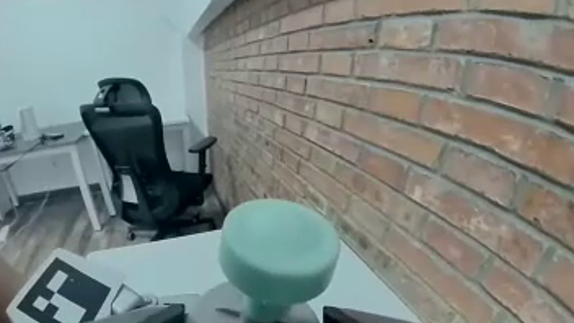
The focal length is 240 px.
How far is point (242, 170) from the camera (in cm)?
134.9
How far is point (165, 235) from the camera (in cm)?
143.4
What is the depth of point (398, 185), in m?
0.40
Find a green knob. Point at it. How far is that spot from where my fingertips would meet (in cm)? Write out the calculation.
Where the fingertips would meet: pixel (239, 307), depth ≈ 10.7 cm
Green knob: pixel (278, 243), depth ≈ 6.6 cm
Forward = object depth − fingertip depth = 6.6 − 10.7 = -4.1 cm
Right of the fingertips ≈ 1.3 cm
Down from the fingertips ≈ -3.9 cm
Distance = √(forward² + right² + down²) = √((-4.1)² + 1.3² + (-3.9)²) = 5.8 cm
